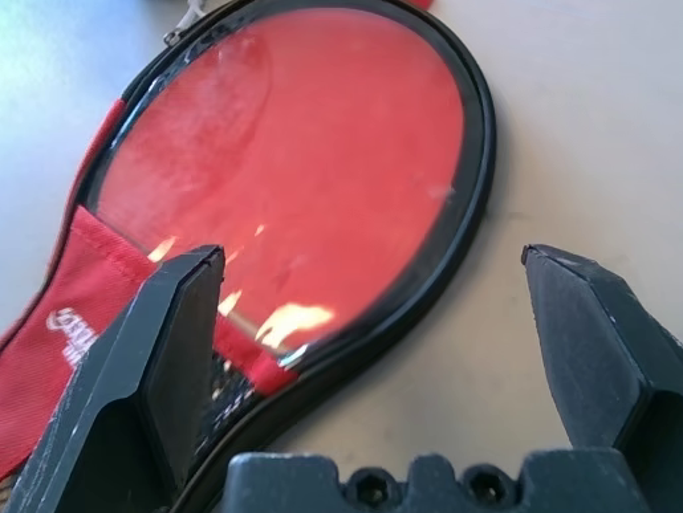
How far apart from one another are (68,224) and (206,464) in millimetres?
127

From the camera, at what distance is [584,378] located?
0.095 m

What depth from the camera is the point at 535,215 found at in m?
0.193

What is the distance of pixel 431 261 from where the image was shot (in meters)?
0.187

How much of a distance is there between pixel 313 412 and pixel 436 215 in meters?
0.084

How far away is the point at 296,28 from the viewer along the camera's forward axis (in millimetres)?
245

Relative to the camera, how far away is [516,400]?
17.2cm

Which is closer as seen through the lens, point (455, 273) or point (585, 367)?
point (585, 367)

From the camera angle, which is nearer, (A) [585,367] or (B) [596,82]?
(A) [585,367]

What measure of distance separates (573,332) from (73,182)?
22.4 centimetres

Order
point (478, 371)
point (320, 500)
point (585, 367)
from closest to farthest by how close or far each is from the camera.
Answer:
point (320, 500) < point (585, 367) < point (478, 371)

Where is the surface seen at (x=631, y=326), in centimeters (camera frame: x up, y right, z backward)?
(-1.1, 4.8, -8.6)

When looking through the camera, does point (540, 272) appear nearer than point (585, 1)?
Yes

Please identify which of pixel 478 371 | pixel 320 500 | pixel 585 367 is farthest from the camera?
pixel 478 371

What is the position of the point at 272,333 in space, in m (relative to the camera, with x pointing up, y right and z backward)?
(-0.028, -0.025, -0.190)

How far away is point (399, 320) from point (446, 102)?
0.092 meters

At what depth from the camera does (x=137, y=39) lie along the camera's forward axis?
0.279 meters

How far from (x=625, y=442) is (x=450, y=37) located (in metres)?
0.184

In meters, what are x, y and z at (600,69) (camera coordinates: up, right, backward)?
(0.076, 0.105, -0.208)

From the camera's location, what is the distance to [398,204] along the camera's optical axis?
19.8 cm

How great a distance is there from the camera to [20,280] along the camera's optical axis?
237 mm

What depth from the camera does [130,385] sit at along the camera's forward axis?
77 millimetres
